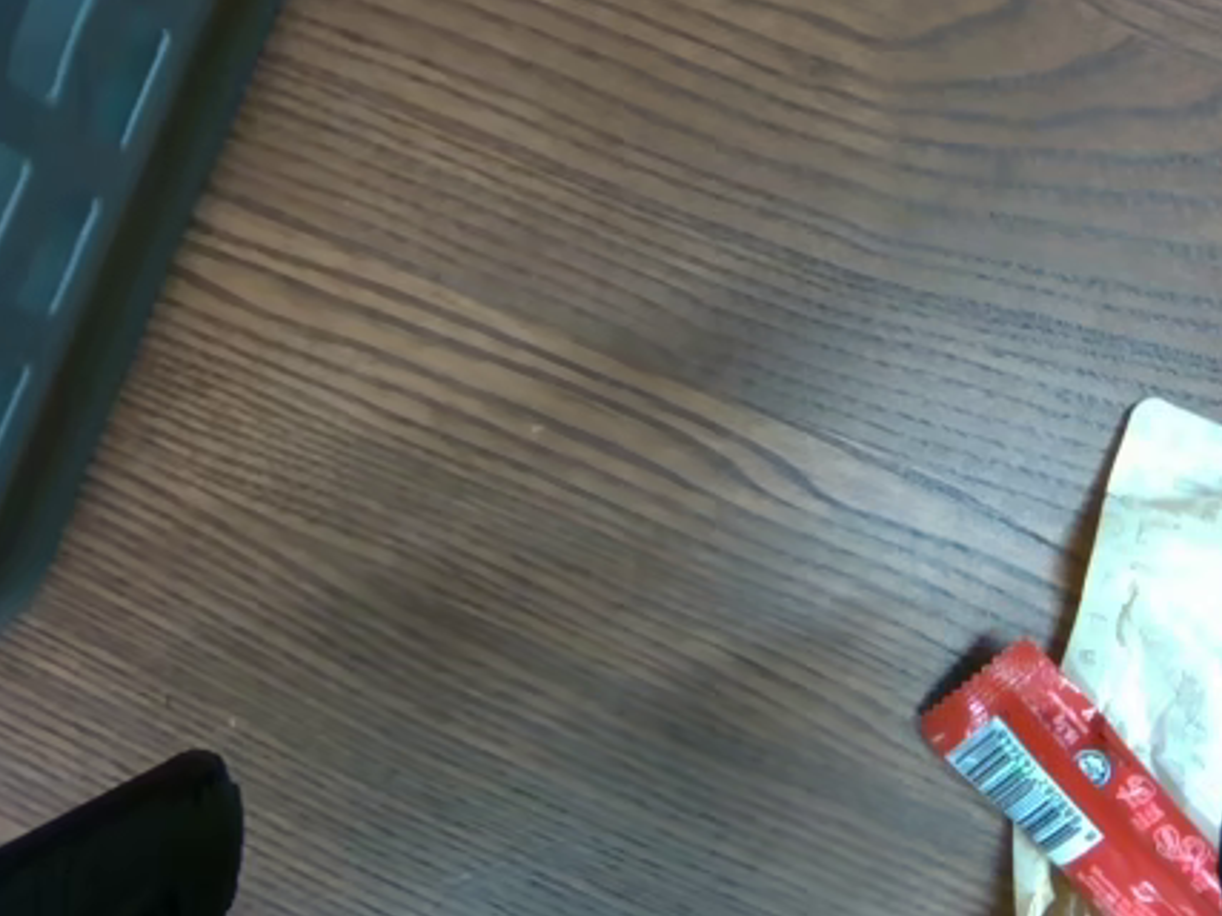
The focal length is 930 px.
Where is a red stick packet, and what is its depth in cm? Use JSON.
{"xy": [1017, 731], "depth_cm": 20.6}
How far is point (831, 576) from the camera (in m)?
0.222
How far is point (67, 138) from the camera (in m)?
0.166
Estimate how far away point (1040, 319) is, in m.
0.224
